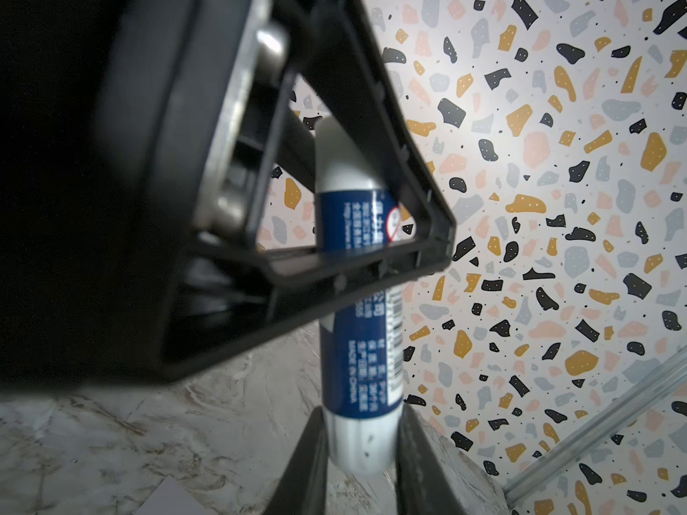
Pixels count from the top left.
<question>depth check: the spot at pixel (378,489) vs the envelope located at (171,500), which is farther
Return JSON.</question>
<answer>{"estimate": "spot at pixel (378,489)"}</answer>
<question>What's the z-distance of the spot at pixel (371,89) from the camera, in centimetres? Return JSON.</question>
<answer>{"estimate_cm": 5.2}</answer>
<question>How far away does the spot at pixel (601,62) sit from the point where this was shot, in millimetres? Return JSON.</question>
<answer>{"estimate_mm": 487}</answer>
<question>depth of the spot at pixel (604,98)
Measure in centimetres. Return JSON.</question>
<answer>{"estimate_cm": 49.7}</answer>
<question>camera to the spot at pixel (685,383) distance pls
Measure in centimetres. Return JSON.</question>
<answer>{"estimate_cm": 53.8}</answer>
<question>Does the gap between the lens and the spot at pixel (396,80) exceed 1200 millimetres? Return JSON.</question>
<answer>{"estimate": false}</answer>
